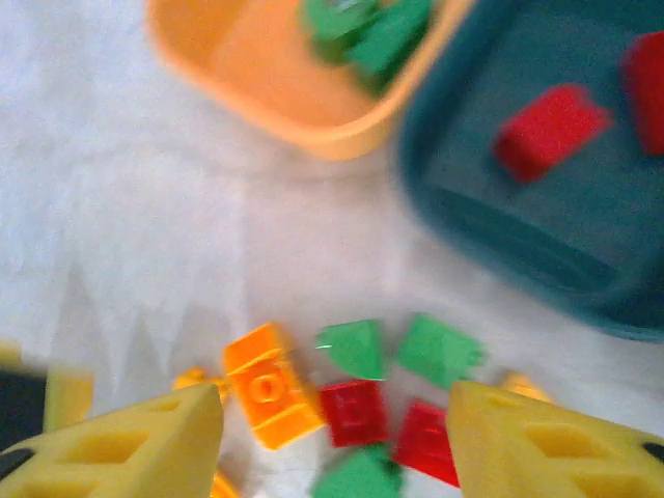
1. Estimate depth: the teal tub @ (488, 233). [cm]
It's about 24.0 centimetres away.
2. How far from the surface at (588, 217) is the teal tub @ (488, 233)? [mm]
Estimated: 57 millimetres.
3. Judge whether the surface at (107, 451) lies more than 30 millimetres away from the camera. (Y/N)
Y
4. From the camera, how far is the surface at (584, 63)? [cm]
24.9 centimetres.
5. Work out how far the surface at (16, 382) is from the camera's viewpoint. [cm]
Approximately 13.0 centimetres.
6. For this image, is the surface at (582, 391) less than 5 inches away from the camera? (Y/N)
N
